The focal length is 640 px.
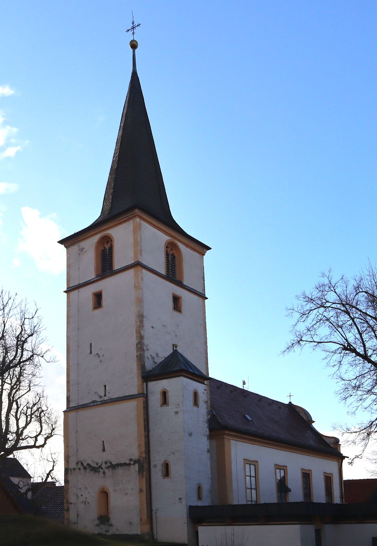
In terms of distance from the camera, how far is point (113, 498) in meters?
26.0

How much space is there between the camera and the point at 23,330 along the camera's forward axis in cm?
2850

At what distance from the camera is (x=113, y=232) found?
30500 mm

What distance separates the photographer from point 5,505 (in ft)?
106

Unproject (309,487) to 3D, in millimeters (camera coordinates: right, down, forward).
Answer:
(6797, 12084, 36250)

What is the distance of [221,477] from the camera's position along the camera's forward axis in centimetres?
2761

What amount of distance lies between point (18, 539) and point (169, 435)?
6745 millimetres

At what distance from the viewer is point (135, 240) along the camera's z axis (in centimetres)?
2938

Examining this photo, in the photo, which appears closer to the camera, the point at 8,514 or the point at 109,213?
the point at 8,514

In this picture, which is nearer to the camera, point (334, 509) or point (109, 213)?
point (334, 509)

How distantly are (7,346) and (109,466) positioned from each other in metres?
6.73

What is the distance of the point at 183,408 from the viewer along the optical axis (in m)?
25.7

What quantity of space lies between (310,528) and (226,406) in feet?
31.8

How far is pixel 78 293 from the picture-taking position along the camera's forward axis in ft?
102

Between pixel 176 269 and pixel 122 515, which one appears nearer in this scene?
pixel 122 515

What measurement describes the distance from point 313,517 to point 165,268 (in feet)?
42.4

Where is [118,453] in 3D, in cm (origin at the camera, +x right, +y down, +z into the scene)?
(-289, 741, 2647)

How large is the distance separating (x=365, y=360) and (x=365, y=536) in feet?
29.6

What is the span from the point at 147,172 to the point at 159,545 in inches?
724

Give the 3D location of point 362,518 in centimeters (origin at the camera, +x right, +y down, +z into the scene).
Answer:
(692, 976, 2555)

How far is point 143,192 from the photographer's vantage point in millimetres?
32469
